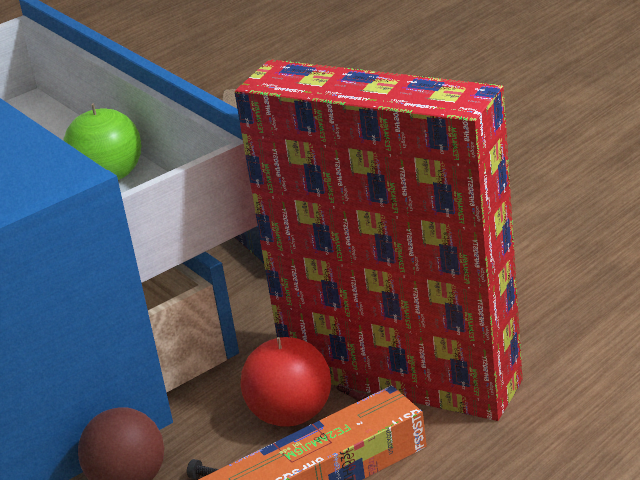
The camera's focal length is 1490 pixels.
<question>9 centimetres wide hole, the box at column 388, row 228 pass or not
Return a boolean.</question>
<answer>false</answer>
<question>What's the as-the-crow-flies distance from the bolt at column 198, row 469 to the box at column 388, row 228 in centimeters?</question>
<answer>24.2 centimetres</answer>
